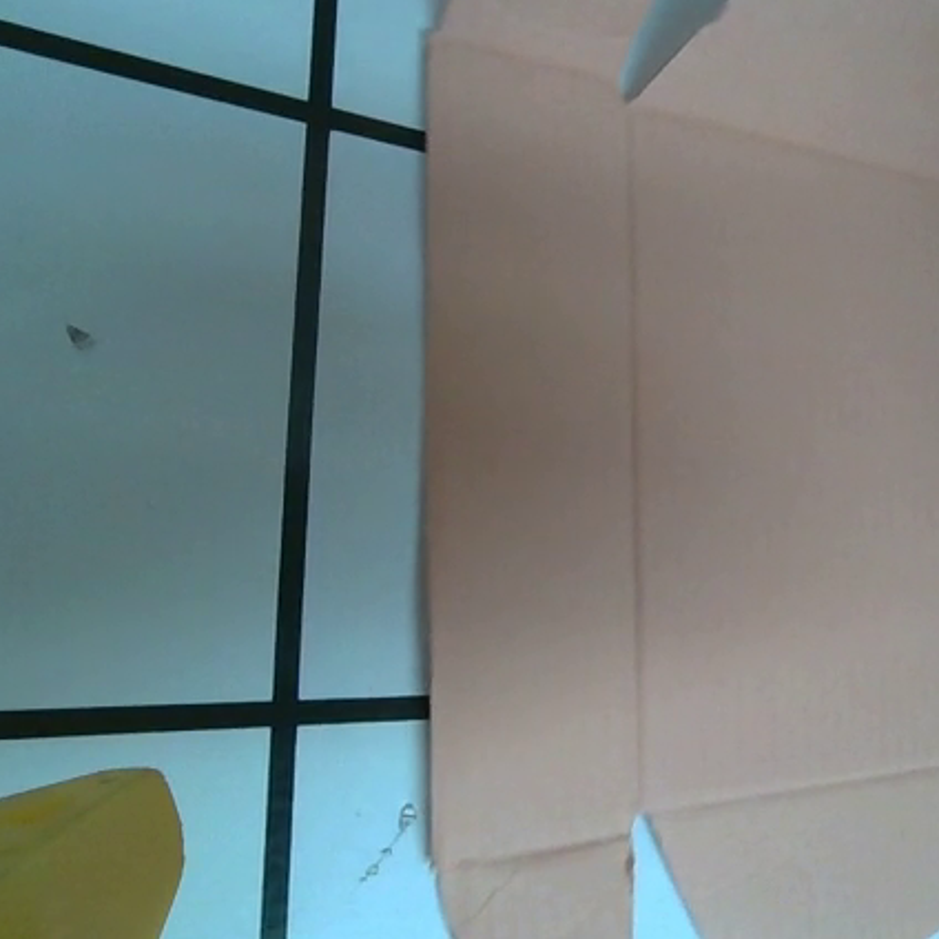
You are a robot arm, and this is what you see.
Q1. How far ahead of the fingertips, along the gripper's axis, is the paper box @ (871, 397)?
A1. 12.4 cm

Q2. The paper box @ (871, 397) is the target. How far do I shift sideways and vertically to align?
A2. Right by 6.1 cm, then up by 0.2 cm

